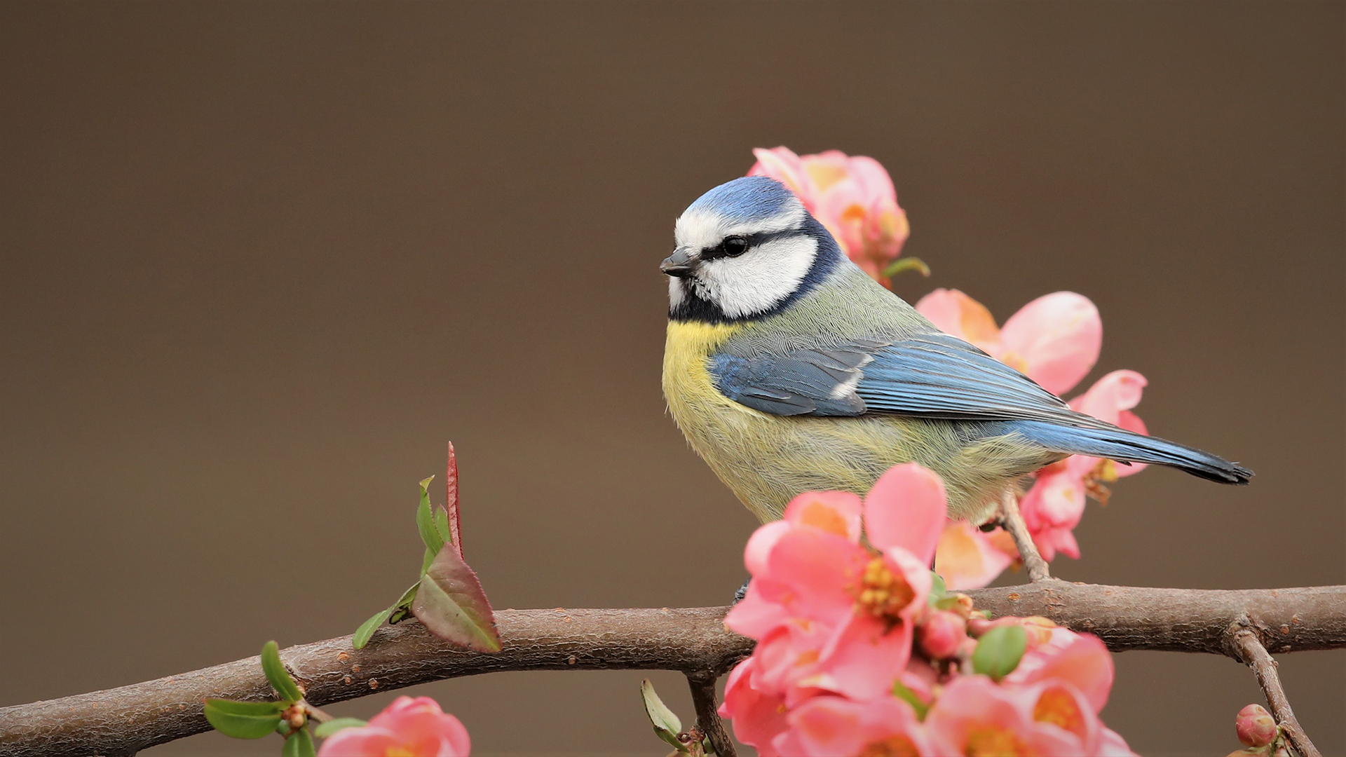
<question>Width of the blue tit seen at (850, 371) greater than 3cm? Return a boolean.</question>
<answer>True</answer>
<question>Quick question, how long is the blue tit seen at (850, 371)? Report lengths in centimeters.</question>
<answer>10.8cm or so.</answer>
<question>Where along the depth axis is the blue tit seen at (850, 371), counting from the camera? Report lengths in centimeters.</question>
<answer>Looks like 21.8cm.</answer>
